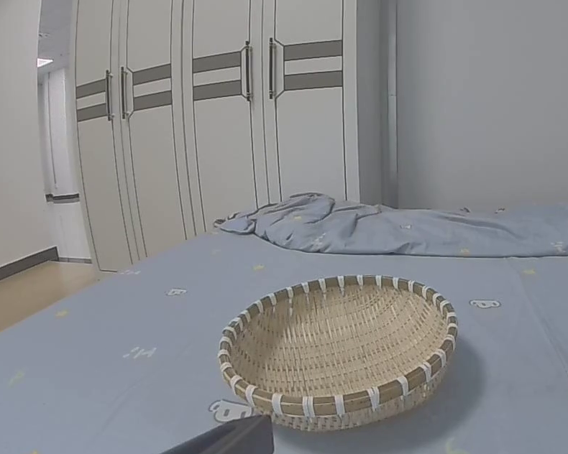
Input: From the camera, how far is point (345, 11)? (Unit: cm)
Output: 130.4 cm from the camera.
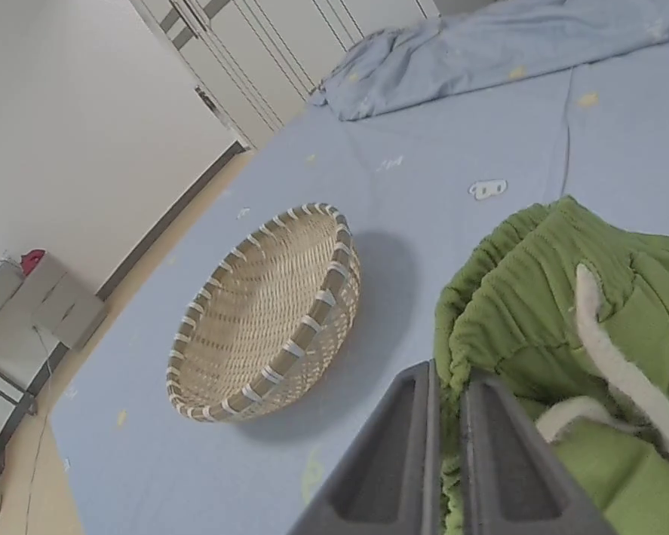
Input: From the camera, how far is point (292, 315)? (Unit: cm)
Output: 51.8 cm from the camera.
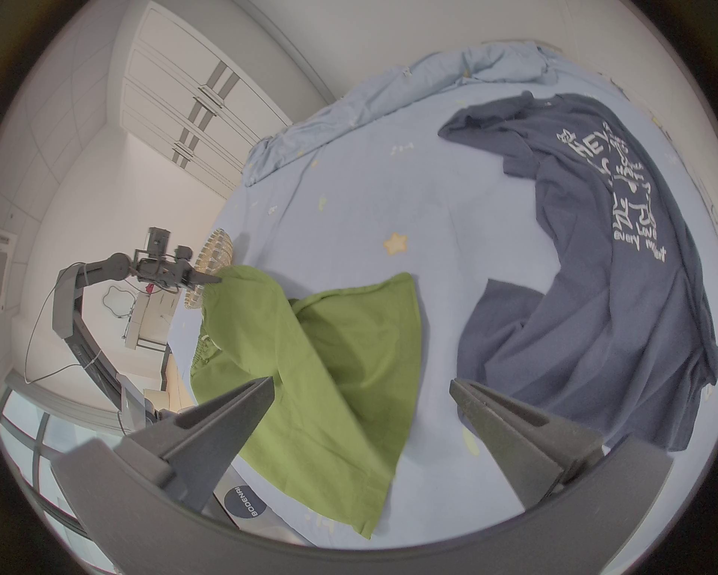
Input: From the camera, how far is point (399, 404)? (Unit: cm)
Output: 17.0 cm from the camera.
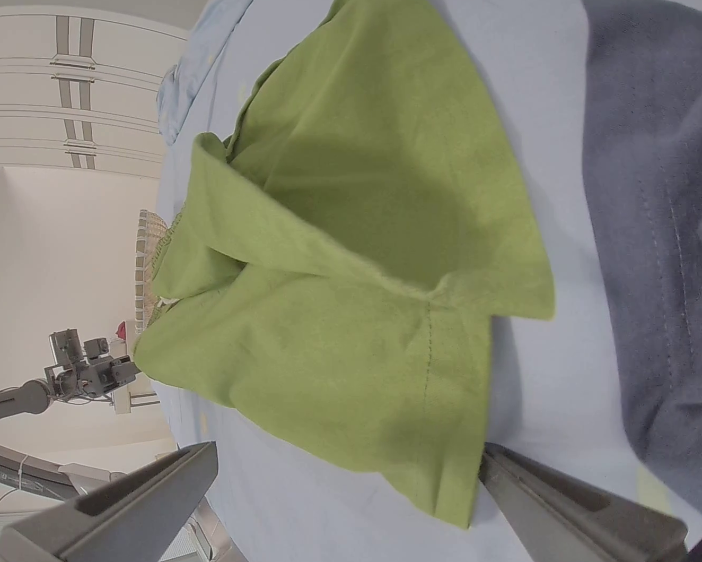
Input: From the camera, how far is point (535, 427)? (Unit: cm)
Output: 6.5 cm from the camera.
